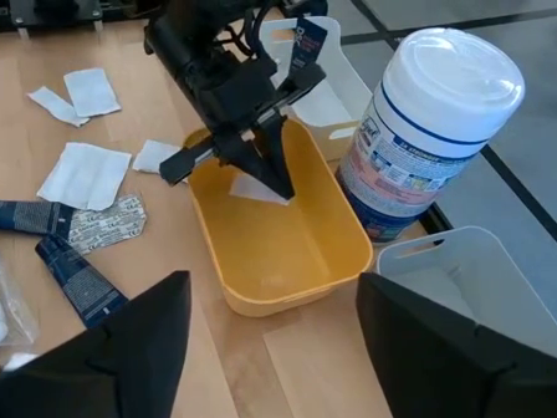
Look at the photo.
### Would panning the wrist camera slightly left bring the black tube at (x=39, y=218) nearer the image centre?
yes

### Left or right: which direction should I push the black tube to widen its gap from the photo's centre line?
left

